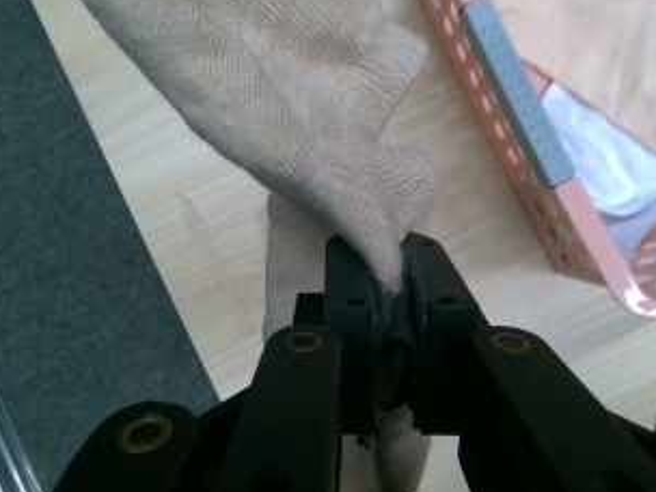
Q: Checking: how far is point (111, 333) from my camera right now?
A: The camera is separated from point (111, 333) by 94 cm.
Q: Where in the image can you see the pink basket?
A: (570, 203)
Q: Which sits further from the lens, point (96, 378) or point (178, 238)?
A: Of point (178, 238) and point (96, 378), the camera is farther from point (96, 378).
